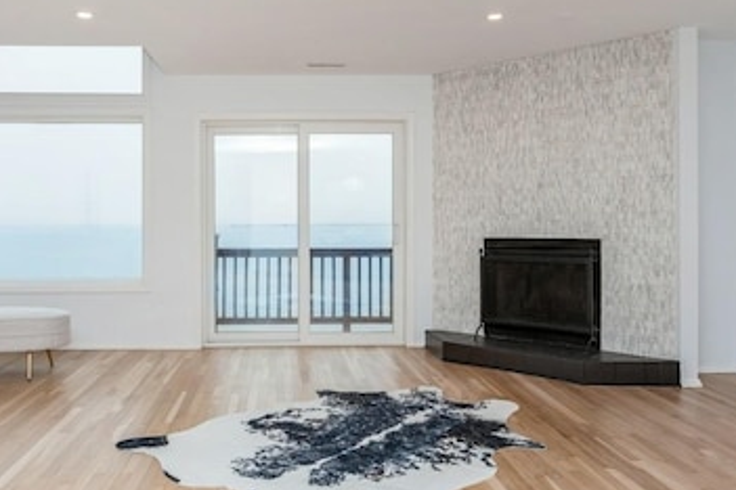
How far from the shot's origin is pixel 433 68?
591 cm

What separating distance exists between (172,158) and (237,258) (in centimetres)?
106

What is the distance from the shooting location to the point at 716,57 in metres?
5.46

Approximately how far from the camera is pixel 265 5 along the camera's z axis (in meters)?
4.05

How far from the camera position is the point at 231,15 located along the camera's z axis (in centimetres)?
424

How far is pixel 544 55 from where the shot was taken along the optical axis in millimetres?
5637

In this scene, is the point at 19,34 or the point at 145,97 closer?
the point at 19,34

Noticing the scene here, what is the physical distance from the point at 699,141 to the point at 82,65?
500cm

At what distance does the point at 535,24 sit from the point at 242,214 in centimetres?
294

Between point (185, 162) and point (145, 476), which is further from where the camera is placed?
point (185, 162)

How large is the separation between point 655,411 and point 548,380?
87 cm

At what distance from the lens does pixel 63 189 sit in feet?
19.7

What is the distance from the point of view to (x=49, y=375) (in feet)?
16.3

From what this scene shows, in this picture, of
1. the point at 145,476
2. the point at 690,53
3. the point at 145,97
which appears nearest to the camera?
the point at 145,476

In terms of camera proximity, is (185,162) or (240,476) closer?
(240,476)

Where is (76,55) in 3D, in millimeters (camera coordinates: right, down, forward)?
(-2576, -1676, 5942)

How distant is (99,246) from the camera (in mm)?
6036

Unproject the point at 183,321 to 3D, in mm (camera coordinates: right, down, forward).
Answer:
(-1619, 664, 6050)

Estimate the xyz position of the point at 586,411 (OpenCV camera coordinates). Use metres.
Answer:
(1.26, 0.97, 4.33)

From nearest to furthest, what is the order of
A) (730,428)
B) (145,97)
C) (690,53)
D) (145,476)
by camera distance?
(145,476) < (730,428) < (690,53) < (145,97)

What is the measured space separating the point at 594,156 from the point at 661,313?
1223 mm

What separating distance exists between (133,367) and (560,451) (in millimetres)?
3225

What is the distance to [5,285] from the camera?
5853 millimetres
